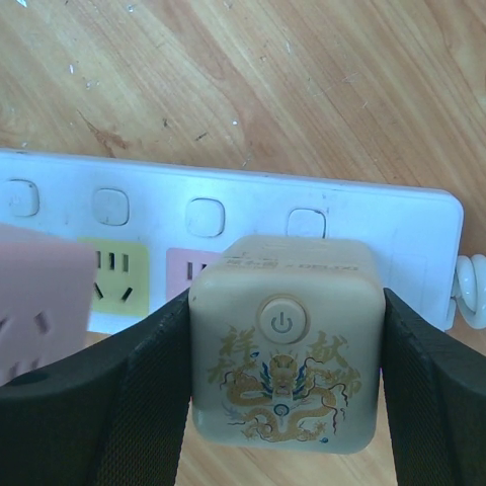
**If you're looking at the power strip at (161, 215) in the image and want to look at the beige cube plug at (286, 301) next, which way do you shift your gaze, left or right?**
Right

**Which of the power strip at (161, 215) or the beige cube plug at (286, 301) would a right-to-left scan of the image pass over second?**
The power strip

